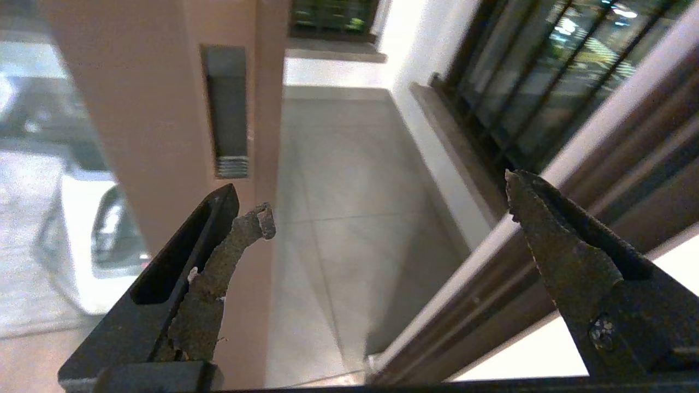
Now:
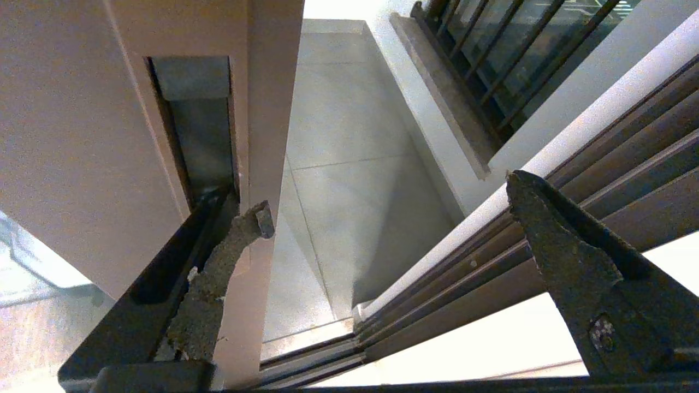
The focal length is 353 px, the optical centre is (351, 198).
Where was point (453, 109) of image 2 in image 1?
[468, 168]
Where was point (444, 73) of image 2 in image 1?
[460, 135]
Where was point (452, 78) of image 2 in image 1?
[468, 140]
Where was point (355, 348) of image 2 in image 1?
out of view
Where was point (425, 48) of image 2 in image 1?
[441, 113]
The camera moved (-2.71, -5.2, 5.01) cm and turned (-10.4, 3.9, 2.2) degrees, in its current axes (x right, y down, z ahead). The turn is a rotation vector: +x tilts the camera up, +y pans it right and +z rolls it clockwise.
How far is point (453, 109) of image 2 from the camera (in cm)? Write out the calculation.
Match in image 1: (468, 168)
Lens distortion: small
With the camera's turn undone = (468, 168) rotated by (10.4, -3.9, -2.2) degrees = (443, 99)
Disparity in x = 443 - 453 = -10 px
Pixels from centre = 443 - 351 = 92 px
Depth = (focal length * move right - pixels from centre * move ahead) / disparity = (353 * (-2.71) - 92 * 5.01) / (-10) = (-956.63 - 460.92) / (-10) = -1417.55 / (-10) = 141.8 cm
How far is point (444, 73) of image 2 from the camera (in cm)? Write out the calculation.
Match in image 1: (460, 135)
Lens distortion: small
With the camera's turn undone = (460, 135) rotated by (10.4, -3.9, -2.2) degrees = (435, 64)
Disparity in x = 435 - 444 = -9 px, too small to triangulate
Estimated depth: about 148.4 cm
